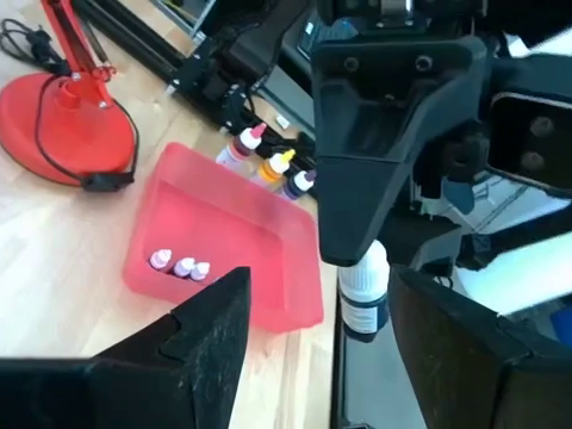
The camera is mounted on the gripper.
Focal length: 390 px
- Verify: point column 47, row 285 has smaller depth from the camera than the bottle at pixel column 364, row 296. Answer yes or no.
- no
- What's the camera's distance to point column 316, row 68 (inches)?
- In this image, the depth of point column 316, row 68 is roughly 5.7 in.
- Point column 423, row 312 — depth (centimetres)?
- The z-distance from the camera to point column 423, row 312 is 8.2 cm.
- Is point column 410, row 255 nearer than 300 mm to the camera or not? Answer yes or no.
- yes
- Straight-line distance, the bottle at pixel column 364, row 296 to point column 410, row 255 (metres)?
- Straight-line distance, the bottle at pixel column 364, row 296 to point column 410, row 255: 0.052 m.
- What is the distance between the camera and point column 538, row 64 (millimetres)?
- Measured from the camera, point column 538, row 64 is 157 mm away.
